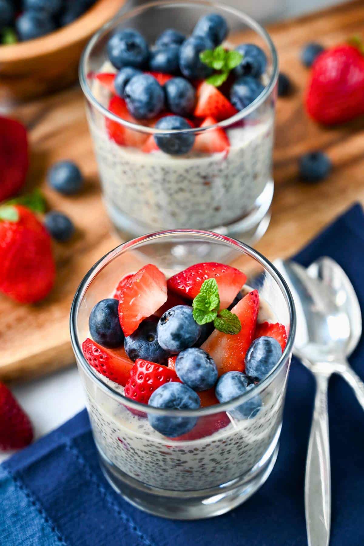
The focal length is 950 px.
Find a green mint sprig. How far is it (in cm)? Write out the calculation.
Position in the image: (213, 309)
Edge pixels: (200, 289), (232, 333)
Size in the image = sqrt((232 - 200)**2 + (333 - 289)**2) = 54 px
Real size ~ 2.0 cm
Depth = focal length * real size / size in the image = 950 * 2.0 / 54 = 35.2 cm
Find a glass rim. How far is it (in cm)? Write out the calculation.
Position in the image: (170, 411)
Edge pixels: (70, 322), (294, 326)
Size in the image = sqrt((294 - 70)**2 + (326 - 322)**2) = 224 px
Real size ~ 7.8 cm
Depth = focal length * real size / size in the image = 950 * 7.8 / 224 = 33.1 cm
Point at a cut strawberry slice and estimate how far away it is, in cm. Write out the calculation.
Position in the image: (234, 342)
Edge pixels: (218, 372), (256, 291)
Size in the image = sqrt((256 - 218)**2 + (372 - 291)**2) = 89 px
Real size ~ 3.2 cm
Depth = focal length * real size / size in the image = 950 * 3.2 / 89 = 34.2 cm
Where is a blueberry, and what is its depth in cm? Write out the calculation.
Position in the image: (173, 402)
Edge pixels: (168, 436), (178, 382)
Size in the image = sqrt((178 - 168)**2 + (436 - 382)**2) = 55 px
Real size ~ 1.8 cm
Depth = focal length * real size / size in the image = 950 * 1.8 / 55 = 31.1 cm
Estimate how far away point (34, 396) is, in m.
0.428
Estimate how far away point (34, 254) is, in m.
0.443
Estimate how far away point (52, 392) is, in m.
0.429
